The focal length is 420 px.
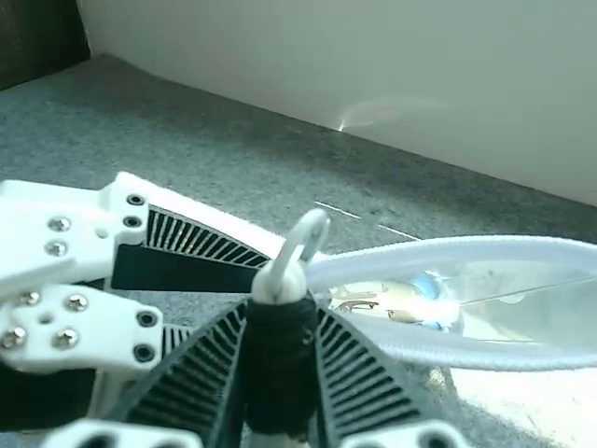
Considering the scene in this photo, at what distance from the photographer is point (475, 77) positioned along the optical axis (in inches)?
17.26

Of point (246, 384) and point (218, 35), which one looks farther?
point (218, 35)

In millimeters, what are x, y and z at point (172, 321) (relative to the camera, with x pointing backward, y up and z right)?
(-321, -74, -105)

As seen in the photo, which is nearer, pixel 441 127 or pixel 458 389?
pixel 458 389

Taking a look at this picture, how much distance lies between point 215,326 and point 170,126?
0.47 m

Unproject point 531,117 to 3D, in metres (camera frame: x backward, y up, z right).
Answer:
(-0.436, 0.110, 0.227)

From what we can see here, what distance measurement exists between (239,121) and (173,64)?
0.15m

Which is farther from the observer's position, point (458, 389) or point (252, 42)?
point (252, 42)

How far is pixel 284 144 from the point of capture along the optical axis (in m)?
0.52

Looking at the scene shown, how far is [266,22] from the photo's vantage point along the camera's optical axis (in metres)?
0.51

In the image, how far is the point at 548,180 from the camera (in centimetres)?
46.3

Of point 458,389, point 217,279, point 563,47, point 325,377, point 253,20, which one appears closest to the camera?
point 325,377

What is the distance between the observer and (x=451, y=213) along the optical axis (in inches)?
17.28

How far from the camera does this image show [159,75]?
2.090ft

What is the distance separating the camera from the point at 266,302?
11.2 cm

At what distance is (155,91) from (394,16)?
13.83 inches

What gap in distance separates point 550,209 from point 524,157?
6.3 centimetres

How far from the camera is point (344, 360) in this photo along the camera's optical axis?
3.93 inches

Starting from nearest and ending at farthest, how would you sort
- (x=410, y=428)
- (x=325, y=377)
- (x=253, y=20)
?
(x=410, y=428) < (x=325, y=377) < (x=253, y=20)

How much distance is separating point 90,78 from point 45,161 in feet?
0.71

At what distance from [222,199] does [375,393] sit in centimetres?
36.7

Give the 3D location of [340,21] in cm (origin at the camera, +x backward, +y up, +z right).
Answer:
(-46.8, 22.5, 3.2)

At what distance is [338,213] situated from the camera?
0.43 metres
